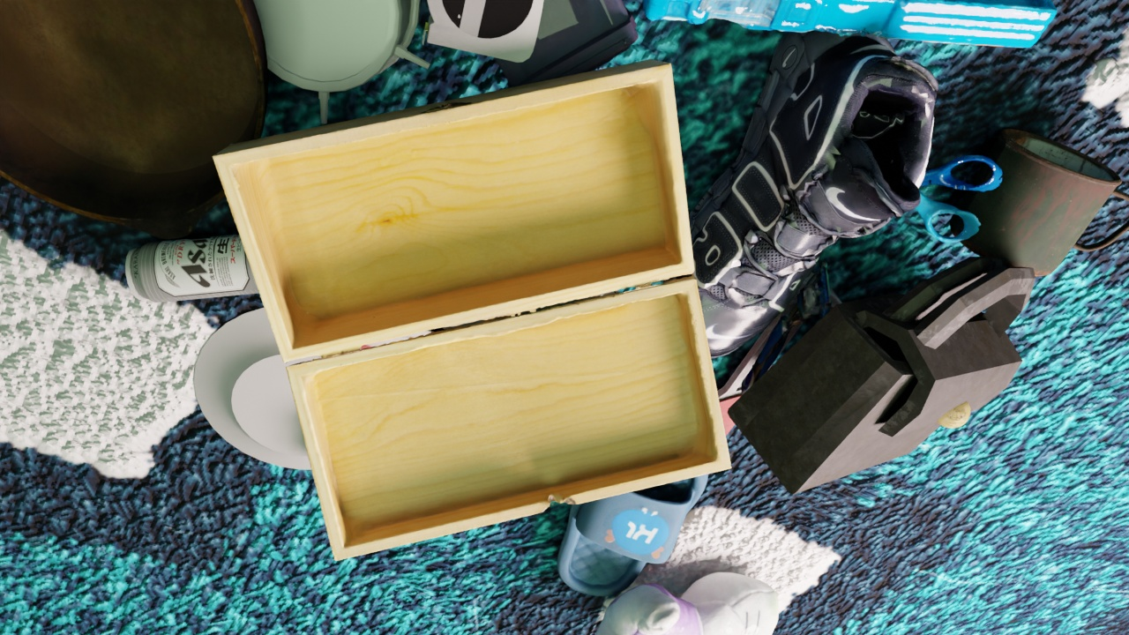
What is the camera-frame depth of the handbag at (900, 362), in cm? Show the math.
Opposite edges: (757, 451), (1034, 277)
Real size across the view ~ 24.2 cm
Apparent size = sqrt((1034 - 757)**2 + (451 - 277)**2) = 327 px
Focal length ~ 810 px
Distance from the camera = focal length * real size / apparent size = 810 * 24.2 / 327 = 59.9 cm
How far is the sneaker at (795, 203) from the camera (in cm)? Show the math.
Opposite edges: (882, 38), (723, 355)
Real size across the view ~ 23.0 cm
Apparent size = sqrt((882 - 723)**2 + (355 - 38)**2) = 355 px
Distance from the camera = focal length * real size / apparent size = 810 * 23.0 / 355 = 52.5 cm
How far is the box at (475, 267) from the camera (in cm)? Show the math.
Opposite edges: (279, 352), (694, 264)
Real size across the view ~ 25.1 cm
Apparent size = sqrt((694 - 279)**2 + (352 - 264)**2) = 424 px
Distance from the camera = focal length * real size / apparent size = 810 * 25.1 / 424 = 48.0 cm
